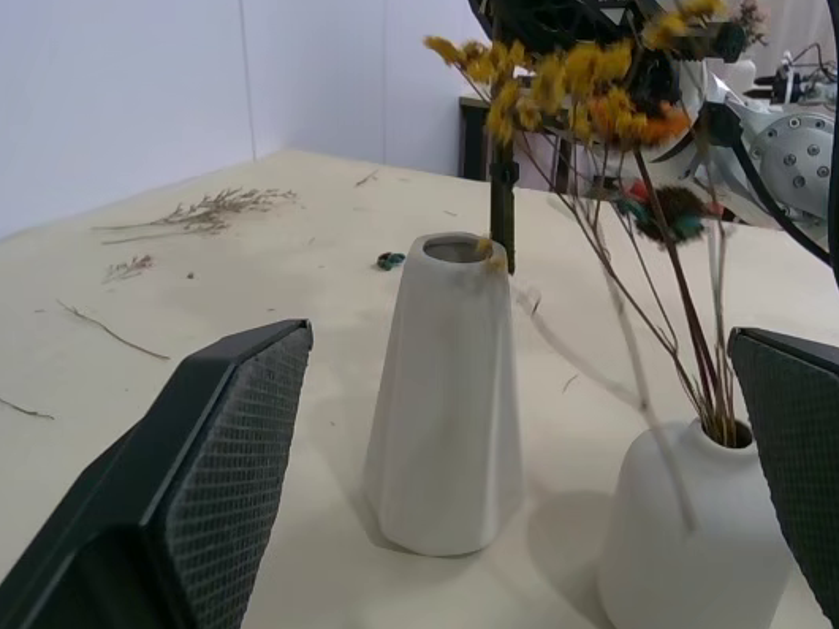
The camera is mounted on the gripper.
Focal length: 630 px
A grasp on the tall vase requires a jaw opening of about 61 millimeters.
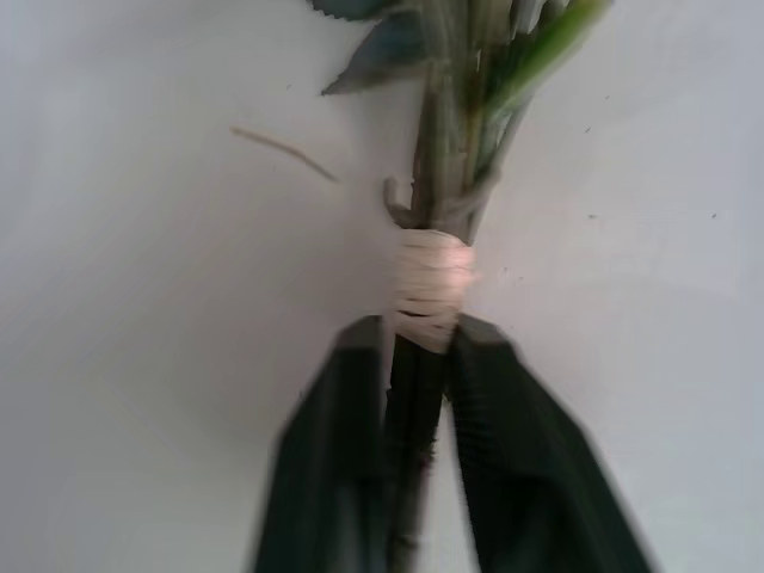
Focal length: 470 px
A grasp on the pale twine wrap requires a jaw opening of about 13 millimeters.
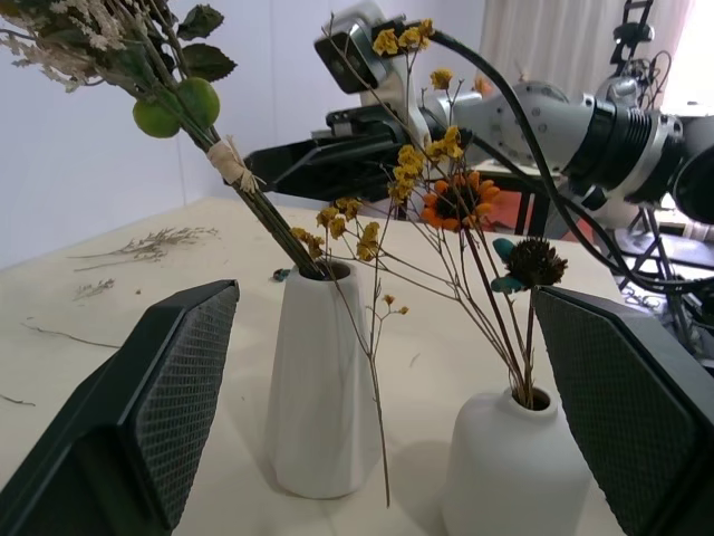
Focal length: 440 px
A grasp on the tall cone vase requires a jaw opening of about 60 millimeters.
